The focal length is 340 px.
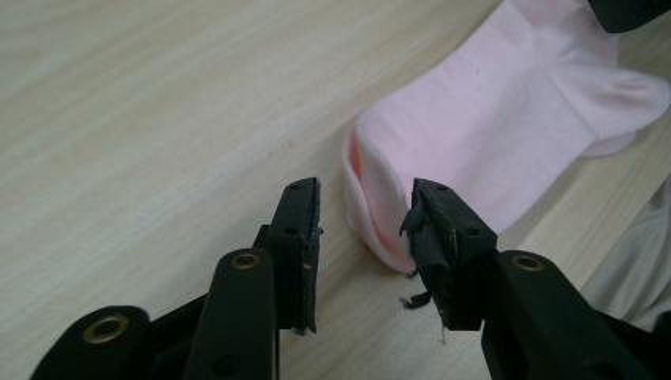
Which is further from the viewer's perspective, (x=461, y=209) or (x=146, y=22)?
(x=146, y=22)

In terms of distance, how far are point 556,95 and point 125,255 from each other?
21.1 centimetres

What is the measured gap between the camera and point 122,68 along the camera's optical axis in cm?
16.1

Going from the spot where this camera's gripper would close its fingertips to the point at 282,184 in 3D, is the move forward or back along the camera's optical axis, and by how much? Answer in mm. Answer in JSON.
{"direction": "forward", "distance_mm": 37}

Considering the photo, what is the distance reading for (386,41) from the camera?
186mm

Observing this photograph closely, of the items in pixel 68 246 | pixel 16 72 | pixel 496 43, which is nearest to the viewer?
pixel 68 246

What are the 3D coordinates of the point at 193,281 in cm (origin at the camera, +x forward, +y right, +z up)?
(13.3, -5.5, -3.5)

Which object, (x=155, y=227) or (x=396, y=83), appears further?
(x=396, y=83)

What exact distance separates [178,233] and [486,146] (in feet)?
0.469

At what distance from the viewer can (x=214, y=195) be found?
0.146 meters

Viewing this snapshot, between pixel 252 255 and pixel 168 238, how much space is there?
8.2cm

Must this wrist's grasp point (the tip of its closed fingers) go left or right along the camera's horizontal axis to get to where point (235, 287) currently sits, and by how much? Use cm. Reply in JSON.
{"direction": "left", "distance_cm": 2.8}

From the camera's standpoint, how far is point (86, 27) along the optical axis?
0.167 m

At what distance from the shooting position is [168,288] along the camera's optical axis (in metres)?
0.131

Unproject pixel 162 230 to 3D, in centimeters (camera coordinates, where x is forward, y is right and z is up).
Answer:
(13.8, -7.0, -1.6)

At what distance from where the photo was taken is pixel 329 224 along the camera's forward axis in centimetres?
14.7

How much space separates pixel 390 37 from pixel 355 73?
0.108 feet

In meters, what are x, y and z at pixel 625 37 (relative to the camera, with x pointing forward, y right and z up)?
(0.211, 0.180, 0.095)

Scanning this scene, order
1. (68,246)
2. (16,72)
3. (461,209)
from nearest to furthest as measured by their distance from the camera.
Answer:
(461,209) → (68,246) → (16,72)

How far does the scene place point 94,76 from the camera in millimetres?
158

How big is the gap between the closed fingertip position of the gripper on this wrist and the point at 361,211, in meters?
0.016

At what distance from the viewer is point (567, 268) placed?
0.502 feet

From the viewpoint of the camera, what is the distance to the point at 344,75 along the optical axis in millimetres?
175

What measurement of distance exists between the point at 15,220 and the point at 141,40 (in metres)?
0.097

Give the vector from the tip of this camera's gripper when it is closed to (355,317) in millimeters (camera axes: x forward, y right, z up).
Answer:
(21, -2, -43)

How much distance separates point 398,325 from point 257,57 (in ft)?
0.463
